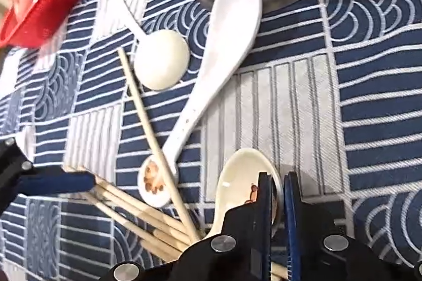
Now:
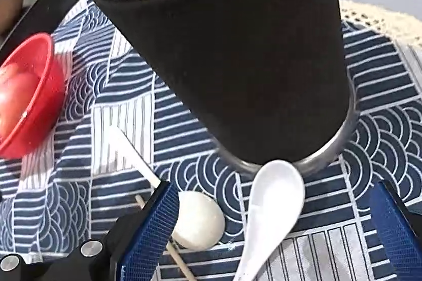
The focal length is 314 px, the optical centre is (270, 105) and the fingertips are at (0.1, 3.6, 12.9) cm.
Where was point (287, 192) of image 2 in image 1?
[244, 7]
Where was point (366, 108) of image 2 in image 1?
out of view
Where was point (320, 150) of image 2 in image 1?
out of view
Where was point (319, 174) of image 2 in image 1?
[293, 5]
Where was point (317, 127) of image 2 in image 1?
out of view
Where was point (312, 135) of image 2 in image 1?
out of view
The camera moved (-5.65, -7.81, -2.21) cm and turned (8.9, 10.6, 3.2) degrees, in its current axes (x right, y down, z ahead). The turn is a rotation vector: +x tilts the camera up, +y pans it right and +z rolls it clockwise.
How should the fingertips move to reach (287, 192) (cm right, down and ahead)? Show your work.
In image 1: (244, 7)
Lens distortion: small
With the camera's turn undone = (244, 7) rotated by (-8.9, -10.6, -3.2) degrees = (182, 59)
Shift in y = 59 - 192 = -133 px
Pixels from centre = 59 - 105 = -46 px
Depth = (focal length * move down - pixels from centre * move ahead) / shift = (314 * (-7.81) - (-46) * (-2.21)) / (-133) = (-2452.34 - 101.66) / (-133) = -2554 / (-133) = 19.2 cm
Right of the camera ≈ 1.1 cm
Down from the camera ≈ 5.5 cm
Offset = (right, down, depth) - fingertips = (1.1, 5.5, 19.2) - (0.1, 3.6, 12.9) = (1.0, 1.9, 6.3) cm
Is that point where the fingertips would close? no
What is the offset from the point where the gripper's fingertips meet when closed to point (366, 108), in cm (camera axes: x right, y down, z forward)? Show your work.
In image 1: out of view, so can't triangulate
Depth ≈ 22.4 cm
Right of the camera ≈ 7.1 cm
Down from the camera ≈ 0.2 cm
Offset = (right, down, depth) - fingertips = (7.1, 0.2, 22.4) - (0.1, 3.6, 12.9) = (7.0, -3.4, 9.5) cm
Is that point where the fingertips would close? no
